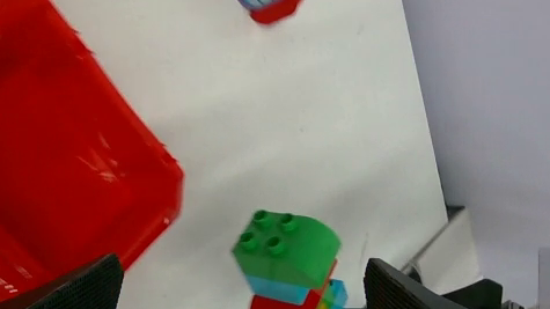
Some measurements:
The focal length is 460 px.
In this photo, is the gripper on the left or the right side of the green top brick at x=291, y=249?
1. right 2. left

2.

Up or down in the image: which way must the red tray at x=29, y=174 move to reach the green top brick at x=291, y=249?
1. up 2. down

2.

Does the red tray at x=29, y=174 appear to the left or to the right of the green top brick at x=291, y=249 in the frame?
1. right 2. left

2.

